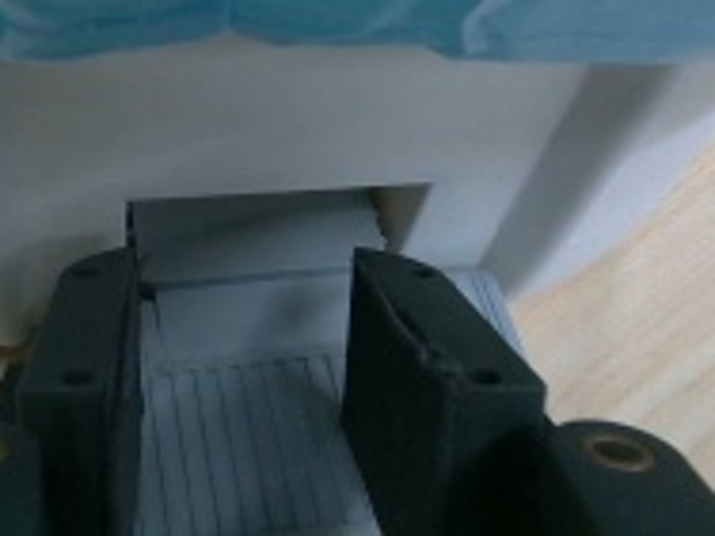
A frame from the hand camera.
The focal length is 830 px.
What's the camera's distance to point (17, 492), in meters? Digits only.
0.059
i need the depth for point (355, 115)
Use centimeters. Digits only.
9.8
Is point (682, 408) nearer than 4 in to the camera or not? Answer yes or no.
No.
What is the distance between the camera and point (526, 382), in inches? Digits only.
2.9
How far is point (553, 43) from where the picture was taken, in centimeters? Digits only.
7.2
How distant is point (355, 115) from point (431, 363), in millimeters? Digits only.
34
